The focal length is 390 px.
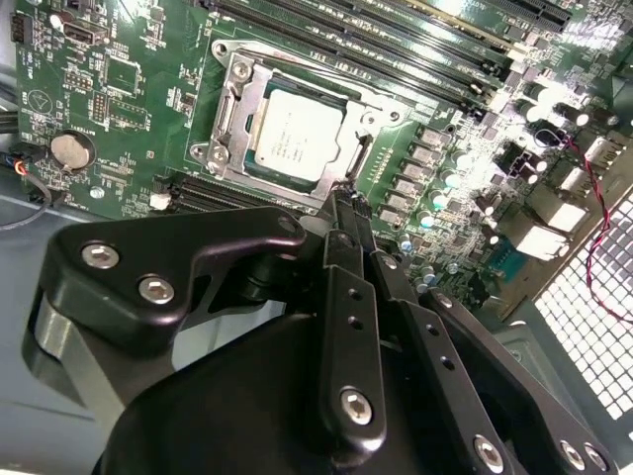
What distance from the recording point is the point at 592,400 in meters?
0.178

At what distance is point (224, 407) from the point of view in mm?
62

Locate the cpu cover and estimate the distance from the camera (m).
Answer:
(235, 100), 0.199 m

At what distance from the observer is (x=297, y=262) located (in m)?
0.109

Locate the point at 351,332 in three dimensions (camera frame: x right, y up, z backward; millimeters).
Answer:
(7, -20, -80)

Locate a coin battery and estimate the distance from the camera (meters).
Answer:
(71,148), 0.212 meters

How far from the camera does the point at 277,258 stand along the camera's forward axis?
0.105 metres

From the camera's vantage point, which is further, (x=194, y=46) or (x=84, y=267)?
(x=194, y=46)

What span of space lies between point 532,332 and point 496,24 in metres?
0.166

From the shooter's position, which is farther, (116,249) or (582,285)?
(582,285)

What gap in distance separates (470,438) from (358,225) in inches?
3.45

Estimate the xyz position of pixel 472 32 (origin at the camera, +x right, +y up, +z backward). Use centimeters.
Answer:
(7.0, 9.0, -17.2)

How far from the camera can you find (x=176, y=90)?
0.662ft

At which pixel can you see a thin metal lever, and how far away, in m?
[360, 156], 0.214 m

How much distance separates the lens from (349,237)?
0.126 meters

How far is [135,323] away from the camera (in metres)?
0.065

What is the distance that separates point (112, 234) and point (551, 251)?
0.737ft

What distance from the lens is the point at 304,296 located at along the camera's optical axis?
0.354 feet

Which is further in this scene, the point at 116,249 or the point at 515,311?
the point at 515,311

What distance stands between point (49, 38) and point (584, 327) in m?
0.300
